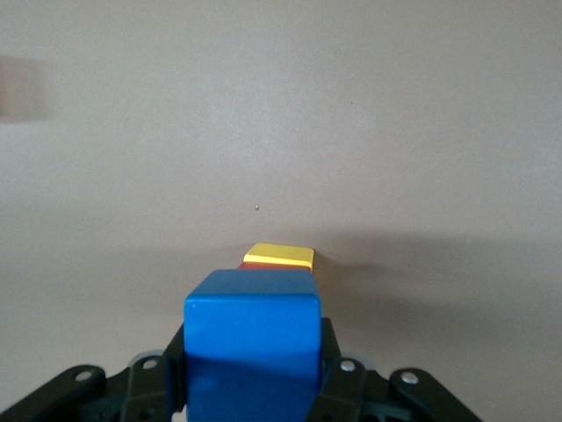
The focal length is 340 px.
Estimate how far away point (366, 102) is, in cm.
27.0
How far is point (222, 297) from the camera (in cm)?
12.2
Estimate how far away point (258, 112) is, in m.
0.280
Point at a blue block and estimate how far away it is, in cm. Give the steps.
Position in the image: (252, 325)
Edge pixels: (184, 345), (320, 345)
Size in the image = 320 - 184 = 136 px
Physical size: about 4.9 cm
Distance = focal length * physical size / size in the image = 340 * 4.9 / 136 = 12.3 cm
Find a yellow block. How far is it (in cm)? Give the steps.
Position in the image: (264, 252)
Edge pixels: (249, 251), (312, 259)
Size in the image = sqrt((312 - 249)^2 + (259 - 251)^2) = 64 px
Physical size: about 4.9 cm
Distance = focal length * physical size / size in the image = 340 * 4.9 / 64 = 26.0 cm
